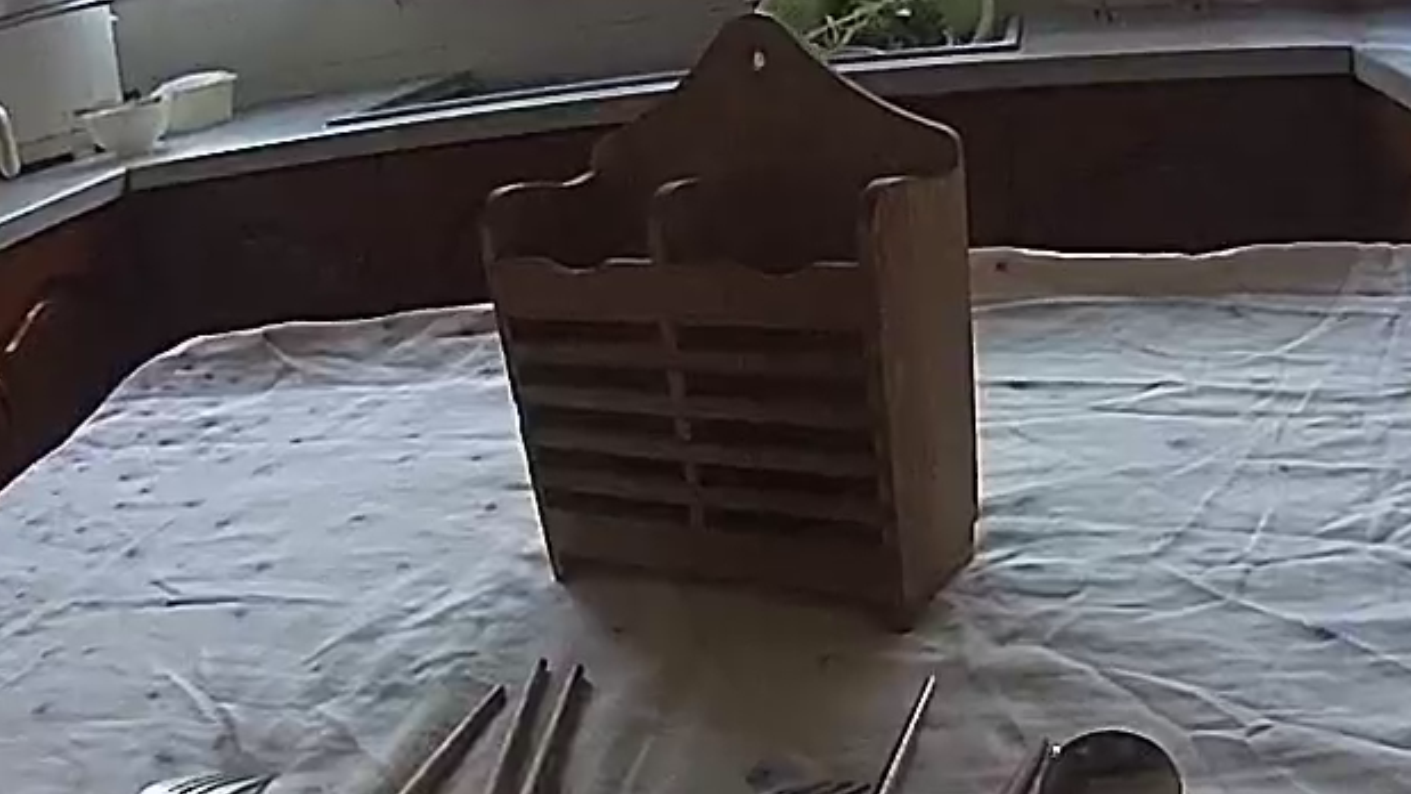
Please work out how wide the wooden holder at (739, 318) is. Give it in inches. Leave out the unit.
6.3
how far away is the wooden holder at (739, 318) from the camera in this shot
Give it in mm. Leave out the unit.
425
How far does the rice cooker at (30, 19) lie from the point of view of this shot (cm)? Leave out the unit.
164.4
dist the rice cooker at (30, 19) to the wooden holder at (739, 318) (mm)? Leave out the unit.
1792
